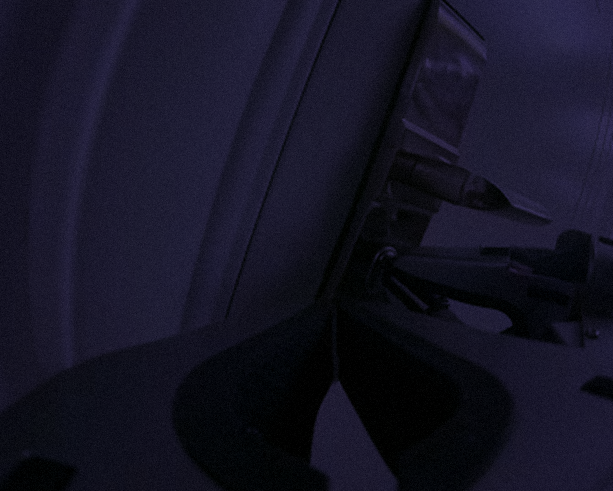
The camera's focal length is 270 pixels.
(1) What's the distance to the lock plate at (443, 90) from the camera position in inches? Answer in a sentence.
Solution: It's roughly 6.2 inches from the lens.
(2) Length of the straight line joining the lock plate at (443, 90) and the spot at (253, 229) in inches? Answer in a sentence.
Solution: My estimate is 6.4 inches.
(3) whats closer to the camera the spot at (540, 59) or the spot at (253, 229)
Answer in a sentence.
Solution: The spot at (253, 229) sits closer.
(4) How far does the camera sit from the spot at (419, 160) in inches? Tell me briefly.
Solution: About 6.5 inches.
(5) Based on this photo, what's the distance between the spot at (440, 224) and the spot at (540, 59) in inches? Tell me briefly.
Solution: Roughly 9.1 inches in a straight line.
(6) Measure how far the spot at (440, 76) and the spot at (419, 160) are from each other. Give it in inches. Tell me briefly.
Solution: Straight line: 2.5 inches.
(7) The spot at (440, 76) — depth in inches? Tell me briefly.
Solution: About 6.0 inches from the camera.
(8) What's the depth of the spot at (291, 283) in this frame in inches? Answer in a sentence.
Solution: It's about 7.7 inches away.
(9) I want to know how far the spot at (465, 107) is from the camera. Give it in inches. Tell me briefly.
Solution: Roughly 6.7 inches from the viewpoint.
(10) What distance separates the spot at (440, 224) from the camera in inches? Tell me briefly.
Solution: Somewhere near 9.2 inches.
